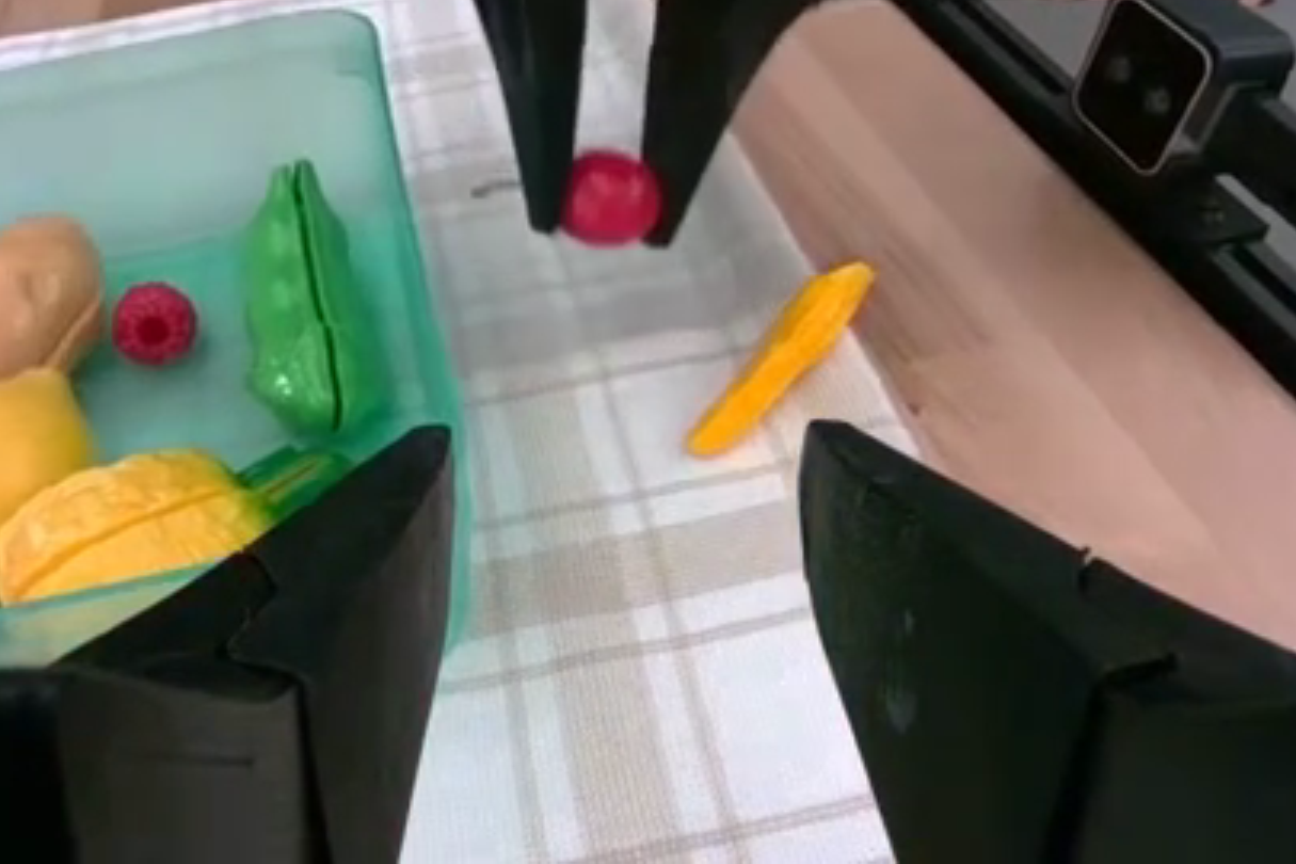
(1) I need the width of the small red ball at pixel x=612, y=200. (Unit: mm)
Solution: 24 mm
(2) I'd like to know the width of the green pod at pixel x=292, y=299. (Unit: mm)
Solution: 29 mm
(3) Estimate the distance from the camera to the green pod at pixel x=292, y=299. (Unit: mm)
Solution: 261 mm
